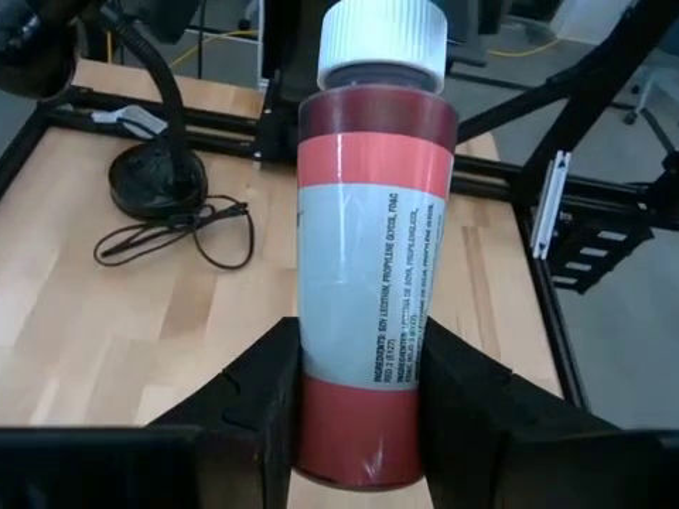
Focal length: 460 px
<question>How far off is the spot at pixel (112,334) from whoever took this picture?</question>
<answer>I'd estimate 0.481 metres.</answer>
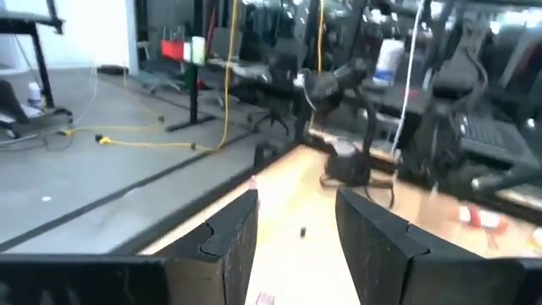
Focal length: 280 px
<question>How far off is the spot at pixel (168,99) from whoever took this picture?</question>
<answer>I'd estimate 3.961 metres.</answer>
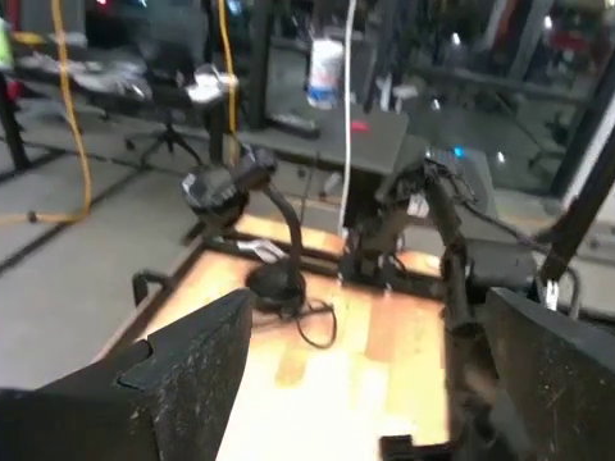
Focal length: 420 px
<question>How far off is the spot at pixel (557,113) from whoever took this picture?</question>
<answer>I'd estimate 3.534 metres.</answer>
